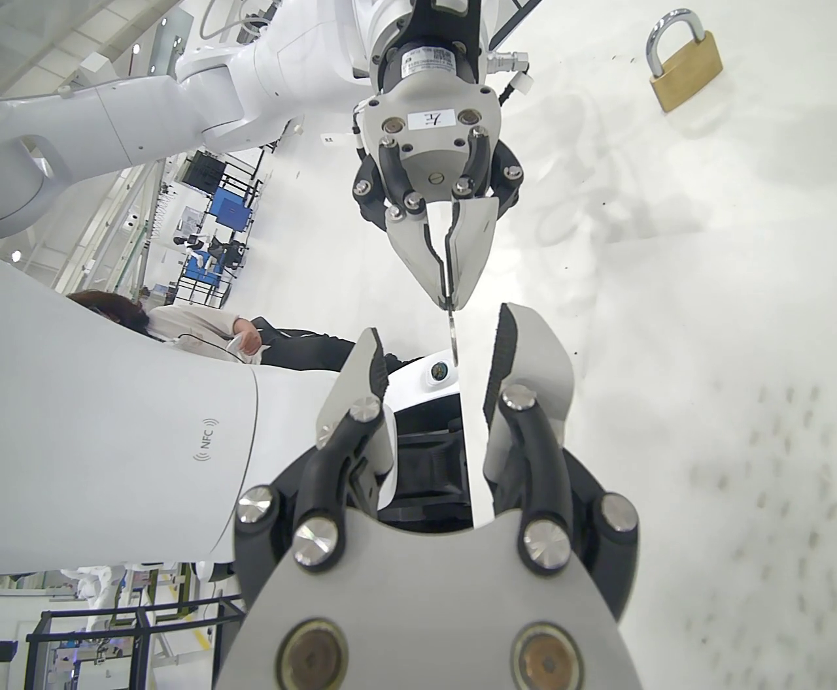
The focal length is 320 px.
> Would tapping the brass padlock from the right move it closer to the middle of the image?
Yes
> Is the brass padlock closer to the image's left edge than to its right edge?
No
